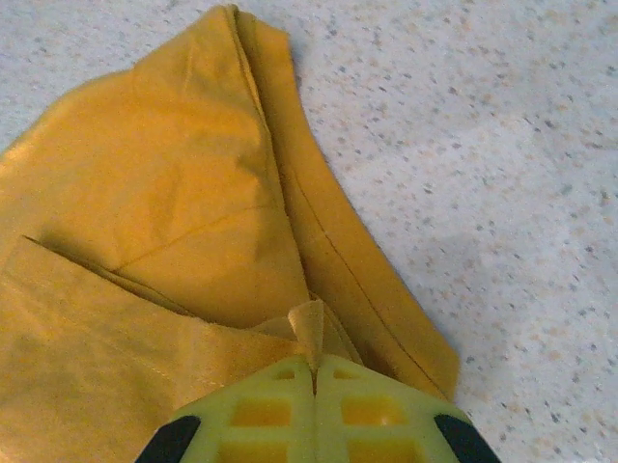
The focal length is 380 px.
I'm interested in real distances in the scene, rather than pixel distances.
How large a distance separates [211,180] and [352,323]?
0.09 meters

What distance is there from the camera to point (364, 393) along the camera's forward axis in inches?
2.80

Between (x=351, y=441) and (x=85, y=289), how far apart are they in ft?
0.51

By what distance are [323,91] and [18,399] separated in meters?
0.19

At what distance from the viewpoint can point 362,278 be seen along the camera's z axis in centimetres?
16.4

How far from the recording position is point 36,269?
17.7cm

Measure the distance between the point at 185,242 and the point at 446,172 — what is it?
0.12m

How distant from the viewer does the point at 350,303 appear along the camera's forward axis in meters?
0.16

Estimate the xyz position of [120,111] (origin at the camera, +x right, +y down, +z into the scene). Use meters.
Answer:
(-0.095, -0.062, 0.187)

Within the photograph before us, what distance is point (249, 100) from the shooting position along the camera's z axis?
0.17 meters

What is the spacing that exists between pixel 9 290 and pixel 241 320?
0.12m

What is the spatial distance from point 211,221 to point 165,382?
67mm

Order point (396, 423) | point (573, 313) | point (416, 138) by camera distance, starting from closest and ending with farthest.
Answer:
point (396, 423)
point (573, 313)
point (416, 138)

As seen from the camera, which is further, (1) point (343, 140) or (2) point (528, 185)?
(1) point (343, 140)

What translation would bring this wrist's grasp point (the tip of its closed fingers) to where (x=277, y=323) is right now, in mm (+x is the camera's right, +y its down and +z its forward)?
(-13, -3, 41)

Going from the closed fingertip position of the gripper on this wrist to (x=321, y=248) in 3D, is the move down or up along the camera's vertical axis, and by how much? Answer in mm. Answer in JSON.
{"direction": "up", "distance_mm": 29}

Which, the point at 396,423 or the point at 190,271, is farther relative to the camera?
the point at 190,271

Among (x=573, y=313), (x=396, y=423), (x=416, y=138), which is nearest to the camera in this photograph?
(x=396, y=423)

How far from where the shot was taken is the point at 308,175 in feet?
0.58

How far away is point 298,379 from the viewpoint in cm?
7.7

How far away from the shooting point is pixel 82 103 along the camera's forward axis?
193mm

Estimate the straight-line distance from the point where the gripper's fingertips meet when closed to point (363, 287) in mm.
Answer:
75

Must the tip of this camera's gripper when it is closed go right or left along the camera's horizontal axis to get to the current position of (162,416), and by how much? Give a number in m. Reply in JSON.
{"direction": "left", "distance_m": 0.056}

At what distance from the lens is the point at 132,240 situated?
175mm

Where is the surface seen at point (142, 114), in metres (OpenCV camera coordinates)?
(-0.082, -0.059, 0.183)

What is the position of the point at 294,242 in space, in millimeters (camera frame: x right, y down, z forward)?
(-7, 3, 168)

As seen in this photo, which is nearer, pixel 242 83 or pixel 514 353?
pixel 514 353
